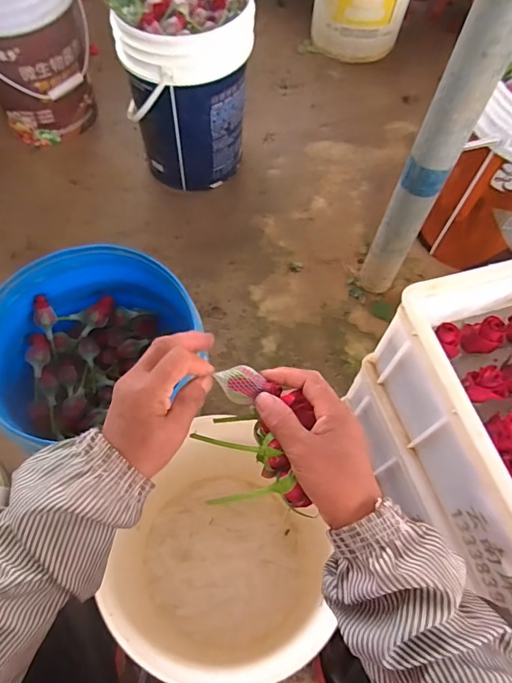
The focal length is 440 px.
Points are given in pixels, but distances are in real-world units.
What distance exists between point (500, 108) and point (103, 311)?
0.749 metres

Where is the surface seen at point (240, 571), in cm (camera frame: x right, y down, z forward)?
(-2.5, 36.9, 66.5)

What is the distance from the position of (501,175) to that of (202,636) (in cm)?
96.7

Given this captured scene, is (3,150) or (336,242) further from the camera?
(3,150)

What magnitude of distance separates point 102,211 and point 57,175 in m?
0.207

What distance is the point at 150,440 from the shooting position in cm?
32.9

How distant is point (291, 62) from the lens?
153.0 centimetres

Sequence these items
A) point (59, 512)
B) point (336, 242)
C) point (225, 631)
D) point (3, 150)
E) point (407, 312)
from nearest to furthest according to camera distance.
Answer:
point (59, 512)
point (407, 312)
point (225, 631)
point (336, 242)
point (3, 150)

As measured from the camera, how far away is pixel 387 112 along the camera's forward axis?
1.414m

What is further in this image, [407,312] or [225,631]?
[225,631]

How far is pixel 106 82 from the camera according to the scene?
4.702 ft

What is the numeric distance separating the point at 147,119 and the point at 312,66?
2.218 feet

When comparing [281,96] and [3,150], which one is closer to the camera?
[3,150]

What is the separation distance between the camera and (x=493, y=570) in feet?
1.529

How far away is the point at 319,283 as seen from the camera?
1.112 m

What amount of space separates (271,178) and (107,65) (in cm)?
70.3

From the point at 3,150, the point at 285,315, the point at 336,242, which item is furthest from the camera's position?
the point at 3,150

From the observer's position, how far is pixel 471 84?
69.2cm

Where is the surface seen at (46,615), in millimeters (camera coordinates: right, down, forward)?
(-162, 211, 303)

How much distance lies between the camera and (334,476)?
1.043 ft

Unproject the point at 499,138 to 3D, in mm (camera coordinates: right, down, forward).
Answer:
(420, -346, 878)

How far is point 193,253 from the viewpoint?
3.729 ft

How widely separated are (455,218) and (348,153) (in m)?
0.386
